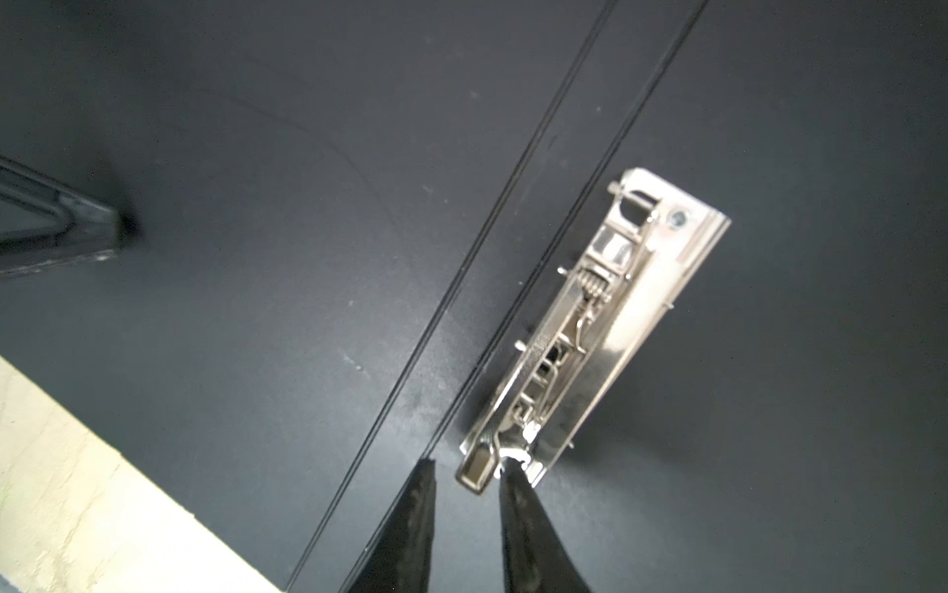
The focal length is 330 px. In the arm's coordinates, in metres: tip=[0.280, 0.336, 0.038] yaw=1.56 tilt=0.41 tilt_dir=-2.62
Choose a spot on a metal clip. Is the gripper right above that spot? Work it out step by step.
Metal clip: pixel (589, 329)
Where the gripper would land: (475, 453)
Offset right in the image ≈ 0.034 m
Offset up in the image ≈ 0.039 m
Image right, in the arm's axes = (cos(yaw), sin(yaw)) = (cos(1.56), sin(1.56)) = (0.011, 1.000)
Image up, in the arm's axes = (-sin(yaw), cos(yaw)) = (-1.000, 0.011)
Move = offset right × image right + offset up × image up = 0.034 × (0.011, 1.000) + 0.039 × (-1.000, 0.011) = (-0.039, 0.034) m
New position = tip + move = (0.280, 0.336) + (-0.039, 0.034) = (0.241, 0.370) m
Distance to move = √((-0.039)² + 0.034²) = 0.052 m
Lined up (within 0.02 m)? 0.052 ≥ 0.02, so no
